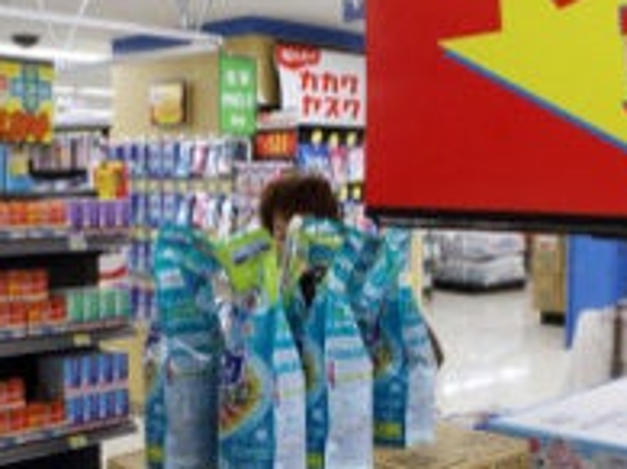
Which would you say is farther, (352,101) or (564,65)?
(352,101)

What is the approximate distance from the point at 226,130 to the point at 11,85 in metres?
1.92

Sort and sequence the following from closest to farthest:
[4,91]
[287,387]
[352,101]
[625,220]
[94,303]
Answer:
1. [625,220]
2. [287,387]
3. [94,303]
4. [4,91]
5. [352,101]

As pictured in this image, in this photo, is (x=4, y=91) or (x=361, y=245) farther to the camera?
(x=4, y=91)

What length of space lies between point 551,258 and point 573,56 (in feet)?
32.1

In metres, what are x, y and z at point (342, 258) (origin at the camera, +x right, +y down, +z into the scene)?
(0.05, 0.04, 1.56)

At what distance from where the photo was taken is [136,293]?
7328 mm

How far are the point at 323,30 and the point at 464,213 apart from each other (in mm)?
11988

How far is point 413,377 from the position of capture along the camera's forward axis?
1.69m

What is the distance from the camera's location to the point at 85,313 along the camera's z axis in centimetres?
422

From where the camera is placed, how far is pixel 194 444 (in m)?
1.59

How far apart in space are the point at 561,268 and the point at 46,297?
740 centimetres

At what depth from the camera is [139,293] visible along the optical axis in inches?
287

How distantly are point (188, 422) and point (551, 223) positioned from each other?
28.5 inches

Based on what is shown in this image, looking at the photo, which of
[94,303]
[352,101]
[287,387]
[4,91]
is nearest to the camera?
[287,387]

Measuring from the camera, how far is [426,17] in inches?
49.4

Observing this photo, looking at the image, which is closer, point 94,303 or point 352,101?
point 94,303

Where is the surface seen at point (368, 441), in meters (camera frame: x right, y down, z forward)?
(0.09, 0.33, 1.55)

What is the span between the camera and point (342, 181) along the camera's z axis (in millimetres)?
8041

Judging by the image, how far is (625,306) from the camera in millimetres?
4278

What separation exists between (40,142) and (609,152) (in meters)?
7.88

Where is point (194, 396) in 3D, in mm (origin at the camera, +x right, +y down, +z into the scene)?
(-194, 263, 1578)

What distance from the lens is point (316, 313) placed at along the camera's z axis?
152cm
